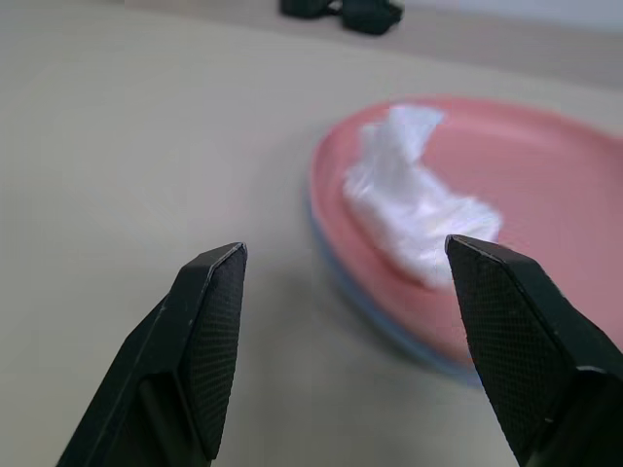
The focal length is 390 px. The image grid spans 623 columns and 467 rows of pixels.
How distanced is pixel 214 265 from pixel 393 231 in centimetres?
10.0

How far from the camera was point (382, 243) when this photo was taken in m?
0.165

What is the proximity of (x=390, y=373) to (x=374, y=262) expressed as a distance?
1.95 inches

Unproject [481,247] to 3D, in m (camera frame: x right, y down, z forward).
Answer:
(0.038, 0.004, 0.085)

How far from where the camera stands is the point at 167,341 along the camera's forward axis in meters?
0.062

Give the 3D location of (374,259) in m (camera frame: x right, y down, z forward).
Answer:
(0.028, 0.012, 0.164)

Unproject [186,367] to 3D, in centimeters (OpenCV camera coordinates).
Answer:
(-1.9, 2.2, 6.0)

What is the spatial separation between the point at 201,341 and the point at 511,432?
0.194 feet

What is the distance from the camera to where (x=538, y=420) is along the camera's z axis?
0.063m

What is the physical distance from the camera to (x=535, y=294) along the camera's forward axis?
67mm

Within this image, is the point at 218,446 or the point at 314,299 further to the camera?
the point at 314,299

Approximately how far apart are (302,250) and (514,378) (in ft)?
0.387

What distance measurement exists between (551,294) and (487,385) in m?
0.025

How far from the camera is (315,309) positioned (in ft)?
0.501

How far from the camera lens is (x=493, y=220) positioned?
163 mm

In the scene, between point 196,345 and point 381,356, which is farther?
point 381,356

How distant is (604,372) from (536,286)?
0.017m

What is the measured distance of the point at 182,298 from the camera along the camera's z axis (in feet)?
0.226

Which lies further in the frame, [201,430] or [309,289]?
[309,289]

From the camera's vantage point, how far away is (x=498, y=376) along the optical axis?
0.244ft

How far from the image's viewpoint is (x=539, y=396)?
63 millimetres
